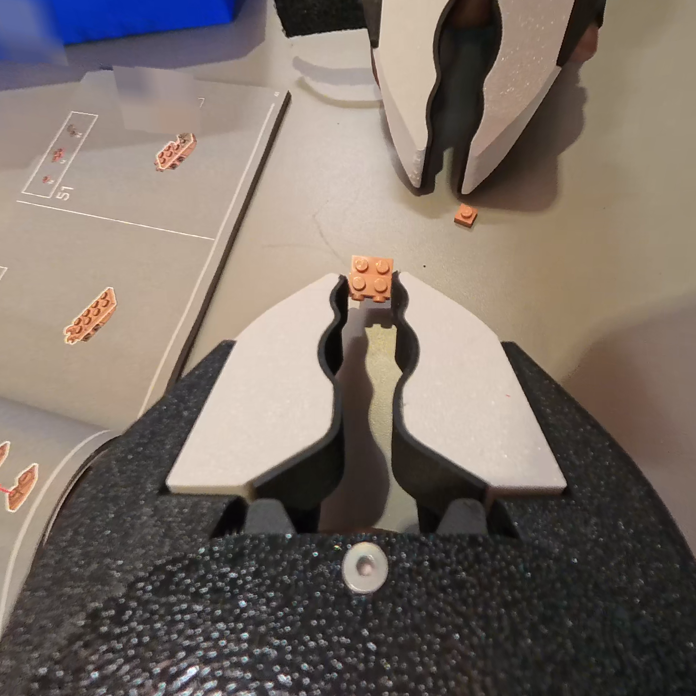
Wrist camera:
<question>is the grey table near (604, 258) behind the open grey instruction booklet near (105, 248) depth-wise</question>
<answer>Nope.</answer>
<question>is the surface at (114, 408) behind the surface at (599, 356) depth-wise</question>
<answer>Yep.</answer>
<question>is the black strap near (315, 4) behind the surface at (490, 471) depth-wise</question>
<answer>Yep.</answer>
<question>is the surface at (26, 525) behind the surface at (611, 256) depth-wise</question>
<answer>Nope.</answer>
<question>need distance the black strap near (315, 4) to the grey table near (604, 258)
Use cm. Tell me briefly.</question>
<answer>17.3cm or so.</answer>
